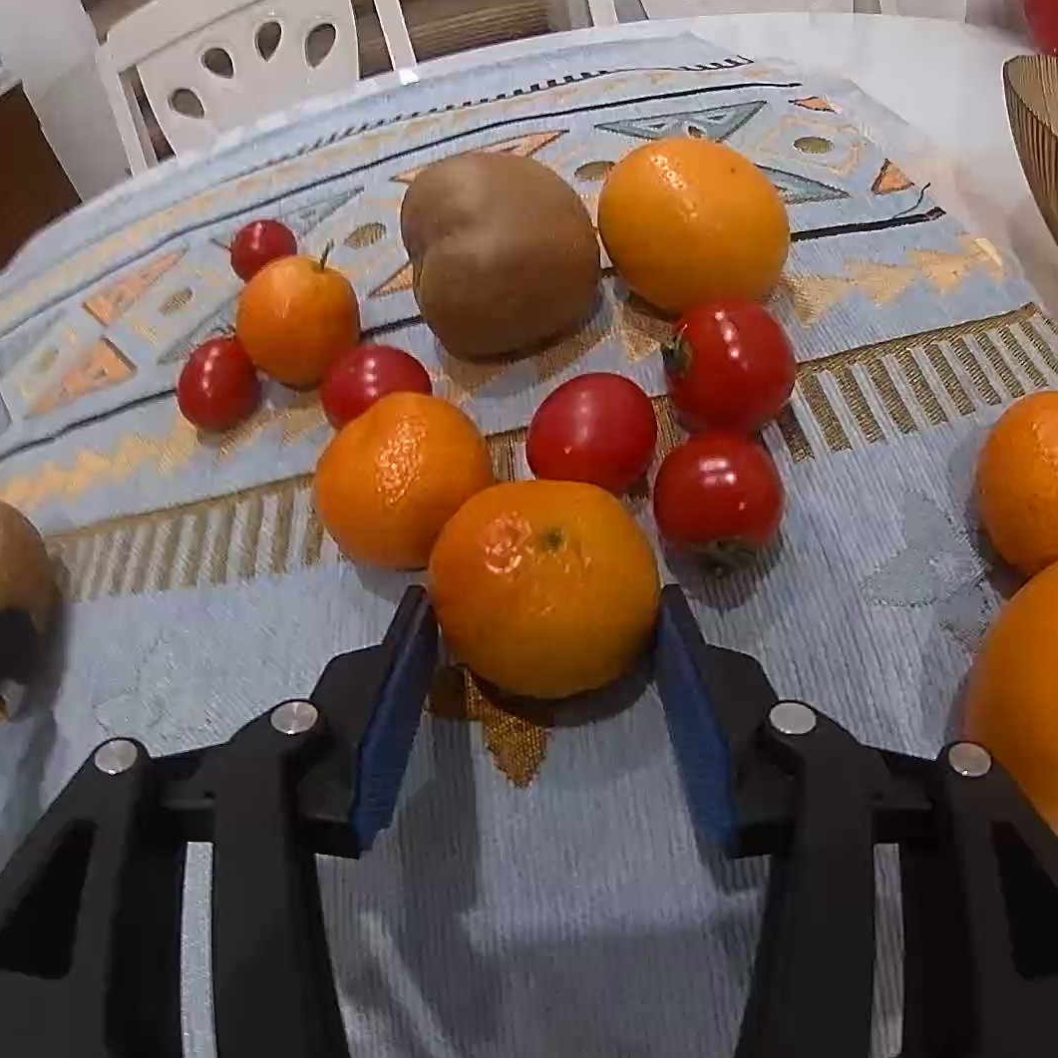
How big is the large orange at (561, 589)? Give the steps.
Real span ≈ 4.3 cm
Opposite edges: (429, 589), (658, 589)
Apparent span = 658 - 429 = 229 px
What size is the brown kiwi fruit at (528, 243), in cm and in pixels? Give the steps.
Real span ≈ 5.2 cm
Opposite edges: (413, 270), (594, 229)
Apparent span = √((594 - 413)² + (270 - 229)²) = 186 px
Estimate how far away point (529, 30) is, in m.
1.43
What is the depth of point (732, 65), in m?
0.31
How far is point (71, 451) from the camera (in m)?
0.20
